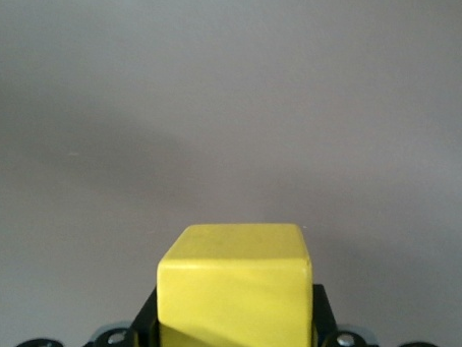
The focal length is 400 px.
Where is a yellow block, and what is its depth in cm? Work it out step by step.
Location: (233, 282)
Opposite edges: (159, 314), (310, 313)
Size in the image = sqrt((310 - 159)**2 + (314 - 313)**2) = 151 px
Actual size ~ 5.0 cm
Distance from the camera = focal length * actual size / size in the image = 400 * 5.0 / 151 = 13.2 cm
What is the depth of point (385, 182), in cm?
30.9
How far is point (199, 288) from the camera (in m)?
0.129
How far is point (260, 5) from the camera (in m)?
0.290
